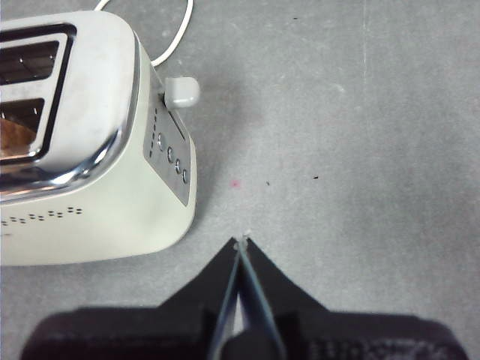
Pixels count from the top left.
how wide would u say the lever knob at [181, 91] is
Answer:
approximately 1.1 inches
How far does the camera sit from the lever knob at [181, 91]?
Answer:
approximately 10.9 inches
